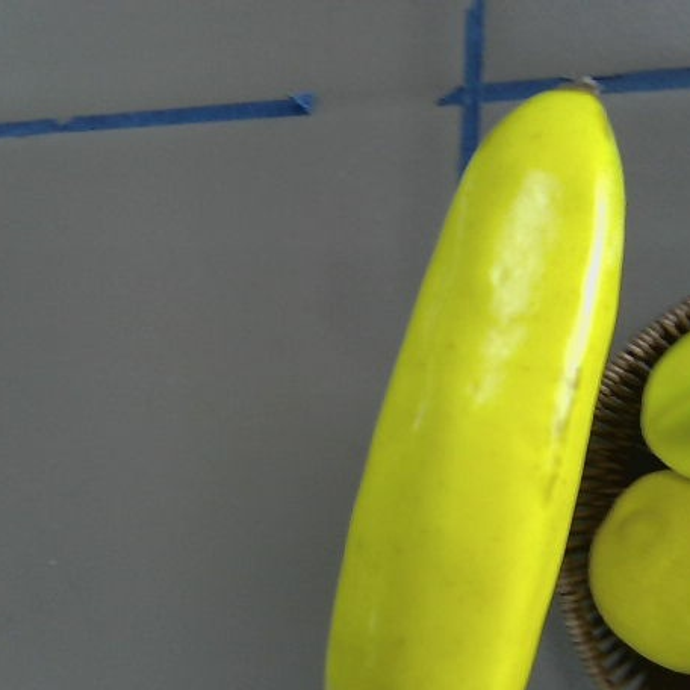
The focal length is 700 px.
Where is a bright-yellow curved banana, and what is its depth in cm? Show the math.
Pixel: (463, 507)
Edges: (387, 389), (586, 437)
Apparent span = √((586 − 387)² + (437 − 389)²) = 205 px
Physical span ≈ 3.6 cm
Distance = focal length × physical span ÷ apparent span = 700 × 3.6 ÷ 205 = 12.3 cm
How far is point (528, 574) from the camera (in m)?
0.12
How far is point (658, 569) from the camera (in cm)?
26.2
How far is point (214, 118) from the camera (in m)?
0.42
